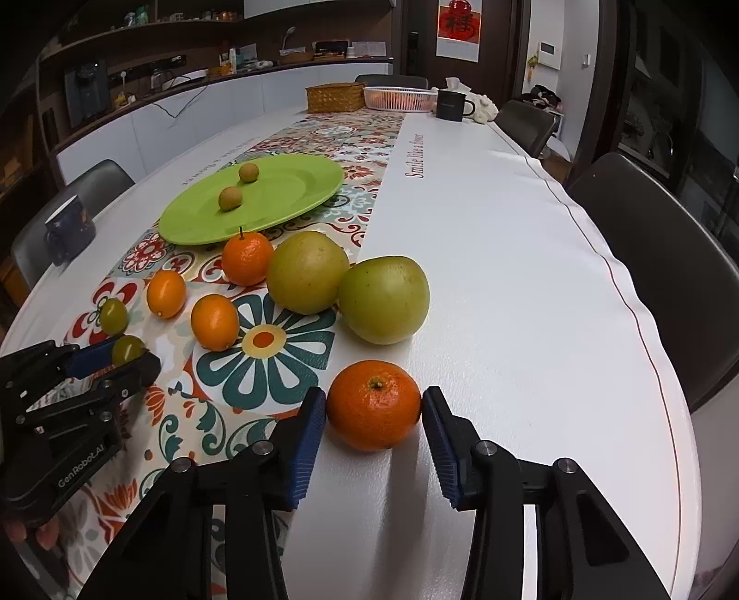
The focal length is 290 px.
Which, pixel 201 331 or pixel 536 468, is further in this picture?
pixel 201 331

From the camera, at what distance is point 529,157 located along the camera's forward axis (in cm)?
48.5

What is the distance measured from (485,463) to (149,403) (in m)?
0.18

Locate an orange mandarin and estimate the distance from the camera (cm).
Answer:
[373, 403], 10.8 cm

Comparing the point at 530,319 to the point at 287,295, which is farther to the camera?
the point at 530,319

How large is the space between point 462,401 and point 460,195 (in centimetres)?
25.4

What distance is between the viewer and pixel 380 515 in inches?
4.16

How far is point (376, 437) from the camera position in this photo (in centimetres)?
10.8

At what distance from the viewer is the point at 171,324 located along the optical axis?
0.17 m

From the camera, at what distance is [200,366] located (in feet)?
0.50

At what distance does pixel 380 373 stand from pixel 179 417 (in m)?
0.12

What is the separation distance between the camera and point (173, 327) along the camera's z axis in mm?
171

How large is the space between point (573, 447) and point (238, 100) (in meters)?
2.04

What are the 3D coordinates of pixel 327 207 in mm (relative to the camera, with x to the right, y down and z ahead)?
(-48, -112, 274)

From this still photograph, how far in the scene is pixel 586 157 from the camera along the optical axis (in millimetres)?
1194

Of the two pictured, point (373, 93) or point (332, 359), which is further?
point (373, 93)

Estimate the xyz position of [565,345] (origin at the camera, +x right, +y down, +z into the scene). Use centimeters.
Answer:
(13.5, 2.0, 16.7)

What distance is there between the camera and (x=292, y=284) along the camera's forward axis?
15.2 cm
